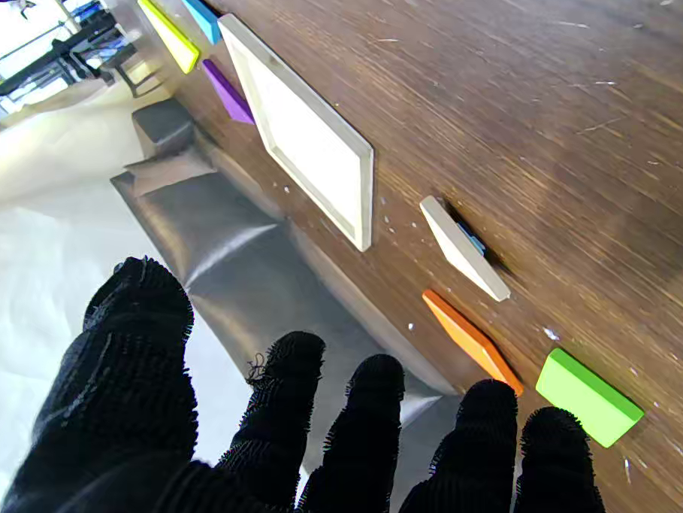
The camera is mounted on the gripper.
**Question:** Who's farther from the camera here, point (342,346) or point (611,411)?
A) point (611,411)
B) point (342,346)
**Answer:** B)

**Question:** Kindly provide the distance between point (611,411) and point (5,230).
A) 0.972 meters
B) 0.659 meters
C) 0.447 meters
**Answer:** A)

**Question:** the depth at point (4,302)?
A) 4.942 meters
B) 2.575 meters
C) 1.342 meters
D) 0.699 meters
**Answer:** D)

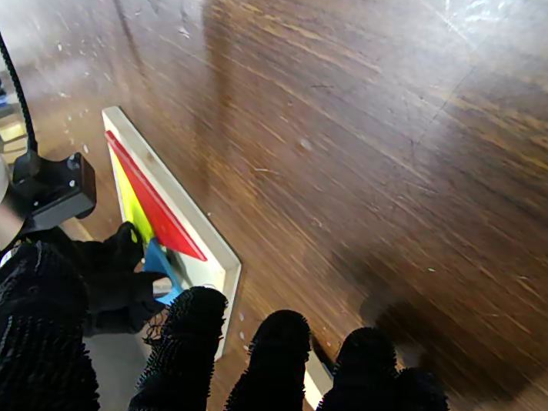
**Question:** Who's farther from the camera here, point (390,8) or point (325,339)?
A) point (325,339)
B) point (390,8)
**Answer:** A)

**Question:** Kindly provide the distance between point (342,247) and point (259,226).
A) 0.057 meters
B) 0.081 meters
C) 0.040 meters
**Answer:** A)

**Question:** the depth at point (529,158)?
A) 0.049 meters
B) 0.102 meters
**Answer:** B)

